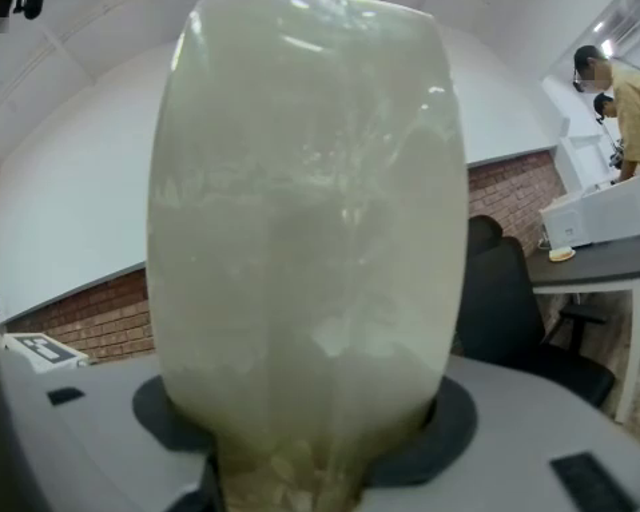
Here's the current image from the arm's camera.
**Which is nearer to the camera, would you say: point column 336, row 179 or point column 140, row 314?**
point column 336, row 179

**Checking: how far is point column 483, row 190 from point column 474, row 293 in inches?**
27.9

**Between point column 483, row 190 and point column 143, row 191, which is nearer the lens?**
point column 143, row 191

